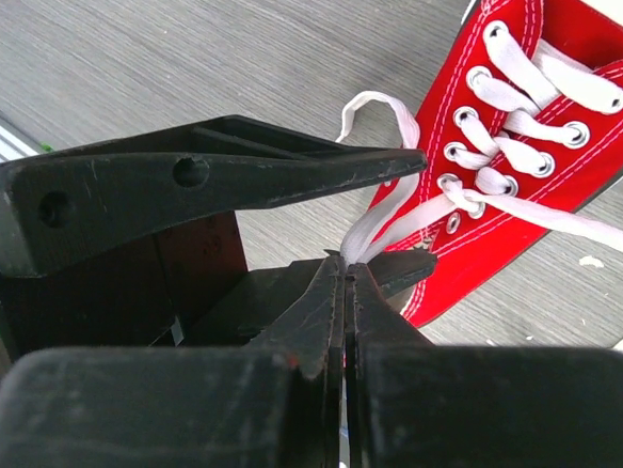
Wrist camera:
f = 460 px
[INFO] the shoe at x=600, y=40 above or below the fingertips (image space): above
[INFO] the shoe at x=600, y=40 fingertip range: 0.11 m
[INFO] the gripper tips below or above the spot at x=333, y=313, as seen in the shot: above
